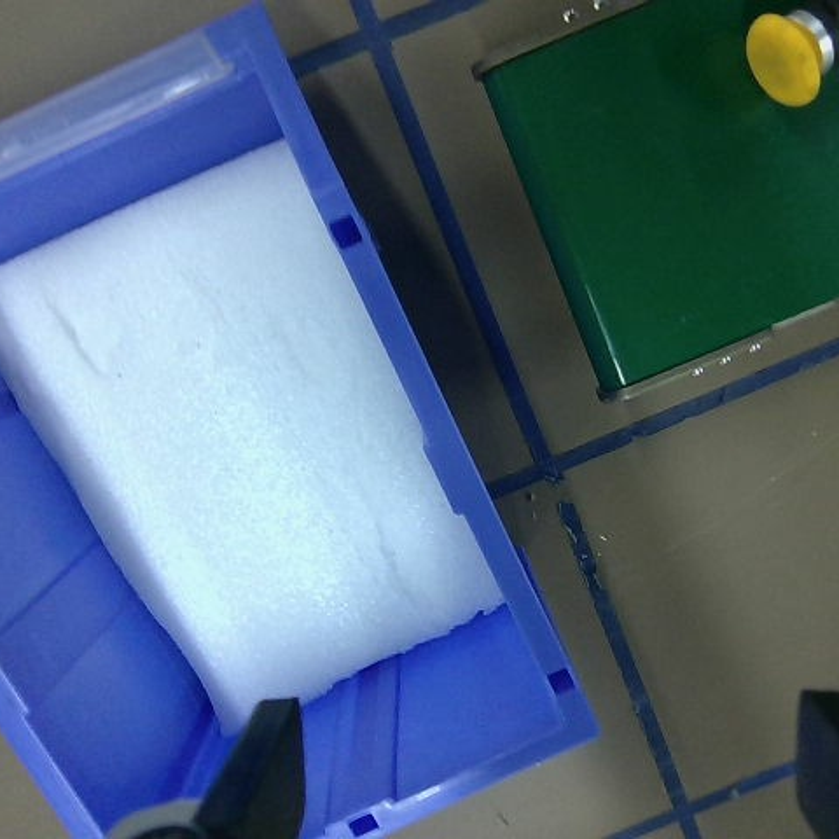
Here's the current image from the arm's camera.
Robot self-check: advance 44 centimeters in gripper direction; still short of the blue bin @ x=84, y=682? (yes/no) No.
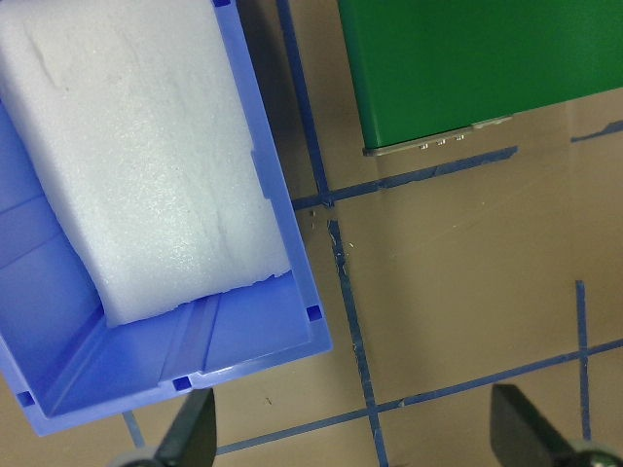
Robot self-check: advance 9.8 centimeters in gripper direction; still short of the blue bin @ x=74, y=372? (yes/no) Yes.
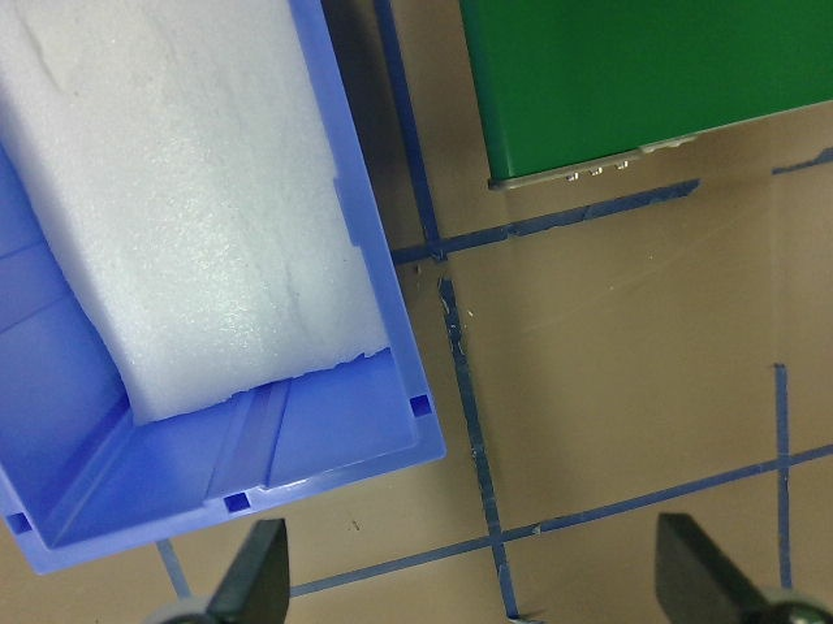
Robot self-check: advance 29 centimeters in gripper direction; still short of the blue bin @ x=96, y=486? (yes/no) No.
